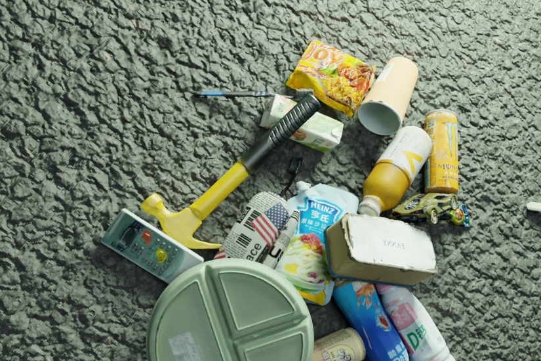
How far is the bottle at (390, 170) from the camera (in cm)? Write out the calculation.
Edges: (422, 128), (364, 214)
Physical size ≈ 17.1 cm
Apparent size = √((422 - 364)² + (214 - 128)²) = 104 px
Focal length ≈ 600 px
Distance from the camera = focal length · physical size / apparent size = 600 · 17.1 / 104 = 98.7 cm
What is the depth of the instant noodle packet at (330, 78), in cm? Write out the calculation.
Edges: (298, 60), (365, 93)
Physical size ≈ 12.3 cm
Apparent size = √((365 - 298)² + (93 - 60)²) = 75 px
Distance from the camera = focal length · physical size / apparent size = 600 · 12.3 / 75 = 98.4 cm
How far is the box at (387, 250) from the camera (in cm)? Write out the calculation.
Edges: (324, 243), (435, 257)
Physical size ≈ 16.9 cm
Apparent size = √((435 - 324)² + (257 - 243)²) = 112 px
Distance from the camera = focal length · physical size / apparent size = 600 · 16.9 / 112 = 90.5 cm
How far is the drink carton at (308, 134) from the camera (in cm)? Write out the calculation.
Edges: (265, 108), (340, 141)
Physical size ≈ 13.1 cm
Apparent size = √((340 - 265)² + (141 - 108)²) = 82 px
Distance from the camera = focal length · physical size / apparent size = 600 · 13.1 / 82 = 95.9 cm
